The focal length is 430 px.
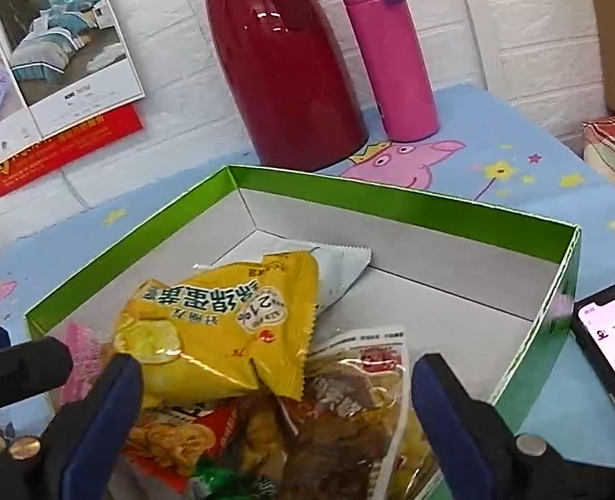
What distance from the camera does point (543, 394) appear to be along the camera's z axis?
173mm

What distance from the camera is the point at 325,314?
0.269 m

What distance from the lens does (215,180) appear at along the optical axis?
1.128 ft

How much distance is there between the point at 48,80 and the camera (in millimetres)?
503

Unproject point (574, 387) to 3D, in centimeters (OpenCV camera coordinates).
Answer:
(13.0, 6.5, 16.9)

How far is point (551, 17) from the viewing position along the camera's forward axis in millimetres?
463

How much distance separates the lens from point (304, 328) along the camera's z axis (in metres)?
0.172

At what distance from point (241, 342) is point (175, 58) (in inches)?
18.96

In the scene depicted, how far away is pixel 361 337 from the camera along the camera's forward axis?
0.175 meters

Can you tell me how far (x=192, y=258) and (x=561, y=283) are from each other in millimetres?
281

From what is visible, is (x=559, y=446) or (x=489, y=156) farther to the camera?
(x=489, y=156)

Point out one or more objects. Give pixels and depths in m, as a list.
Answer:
- green-rimmed box (536, 368): 0.145 m
- yellow snack bag (224, 330): 0.174 m

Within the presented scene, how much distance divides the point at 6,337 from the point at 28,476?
0.171 metres

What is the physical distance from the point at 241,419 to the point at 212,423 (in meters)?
0.014

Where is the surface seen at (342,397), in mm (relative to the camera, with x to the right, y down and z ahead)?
(14, 56, 155)

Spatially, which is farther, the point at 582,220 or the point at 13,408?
the point at 13,408

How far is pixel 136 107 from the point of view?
551mm

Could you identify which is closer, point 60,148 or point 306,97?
point 306,97
